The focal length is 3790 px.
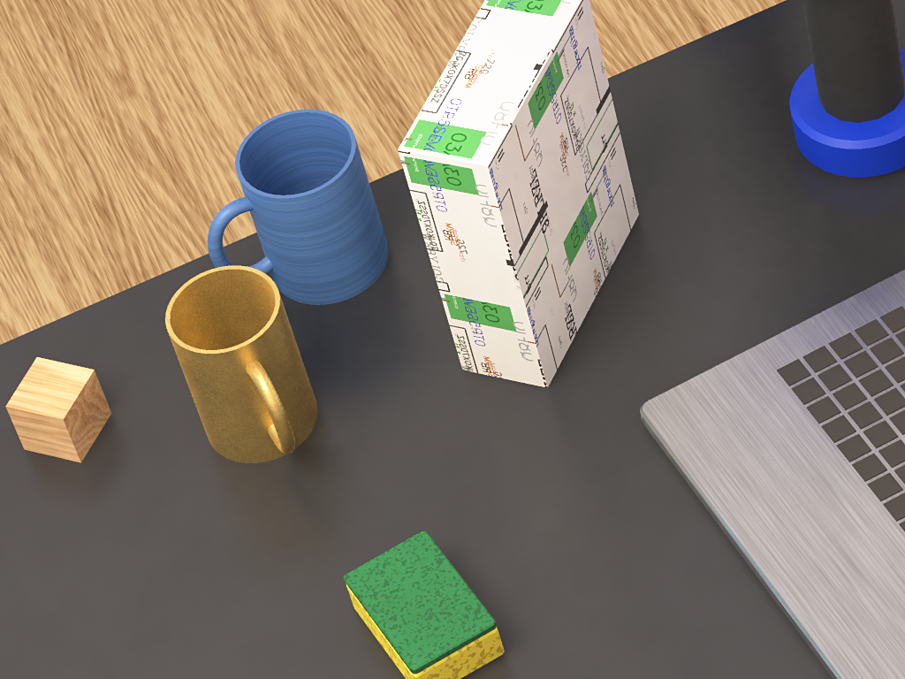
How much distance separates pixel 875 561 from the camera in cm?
228.3

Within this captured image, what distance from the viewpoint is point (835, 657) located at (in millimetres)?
2241

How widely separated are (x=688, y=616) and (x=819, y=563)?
0.086 metres

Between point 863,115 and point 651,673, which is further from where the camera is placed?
point 863,115

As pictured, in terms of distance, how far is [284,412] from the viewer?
237.5 cm

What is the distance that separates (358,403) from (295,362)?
66 millimetres

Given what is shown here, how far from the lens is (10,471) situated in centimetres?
248.7

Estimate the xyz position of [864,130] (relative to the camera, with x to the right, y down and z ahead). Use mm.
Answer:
(271, -138, 2493)

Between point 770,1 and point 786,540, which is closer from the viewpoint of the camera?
point 786,540

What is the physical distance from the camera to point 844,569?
228.3 centimetres

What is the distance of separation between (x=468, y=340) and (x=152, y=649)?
0.286 meters

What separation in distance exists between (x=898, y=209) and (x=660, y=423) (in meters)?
0.235

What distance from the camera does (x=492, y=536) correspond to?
2.370 meters

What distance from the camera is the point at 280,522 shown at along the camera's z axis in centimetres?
241.2

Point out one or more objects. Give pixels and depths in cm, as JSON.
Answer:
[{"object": "box", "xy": [520, 185], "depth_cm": 234.3}, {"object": "mug", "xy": [307, 208], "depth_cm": 246.4}]

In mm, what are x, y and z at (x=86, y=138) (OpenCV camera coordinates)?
(-370, -203, 3827)

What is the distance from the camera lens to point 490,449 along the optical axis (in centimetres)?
241.8

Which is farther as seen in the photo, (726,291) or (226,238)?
(226,238)
